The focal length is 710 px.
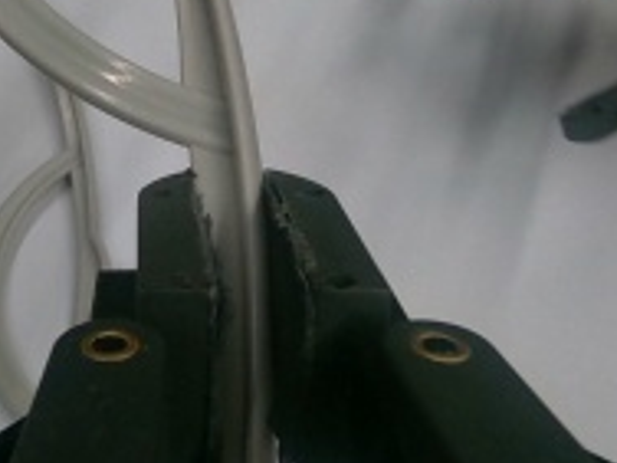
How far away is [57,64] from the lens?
91 millimetres

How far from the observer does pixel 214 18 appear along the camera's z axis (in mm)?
98

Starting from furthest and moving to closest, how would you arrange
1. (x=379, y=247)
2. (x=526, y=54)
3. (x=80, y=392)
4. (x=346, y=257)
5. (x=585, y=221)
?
1. (x=526, y=54)
2. (x=585, y=221)
3. (x=379, y=247)
4. (x=346, y=257)
5. (x=80, y=392)

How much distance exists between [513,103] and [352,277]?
315mm

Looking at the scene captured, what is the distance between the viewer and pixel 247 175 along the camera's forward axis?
3.63 inches

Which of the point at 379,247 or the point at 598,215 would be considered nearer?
the point at 379,247

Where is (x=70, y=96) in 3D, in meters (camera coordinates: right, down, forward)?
(-0.106, -0.060, 0.303)

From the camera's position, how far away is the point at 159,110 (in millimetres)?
93

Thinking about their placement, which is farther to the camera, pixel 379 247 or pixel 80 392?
pixel 379 247

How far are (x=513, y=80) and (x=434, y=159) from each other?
2.69 inches

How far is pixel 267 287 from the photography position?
9.0 centimetres

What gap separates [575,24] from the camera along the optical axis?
40.4cm

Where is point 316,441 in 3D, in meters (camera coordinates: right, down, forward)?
(0.000, 0.022, 0.079)

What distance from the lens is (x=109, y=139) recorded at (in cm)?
30.6

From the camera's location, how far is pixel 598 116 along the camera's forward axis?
27.9cm

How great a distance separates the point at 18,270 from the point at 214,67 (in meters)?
0.207

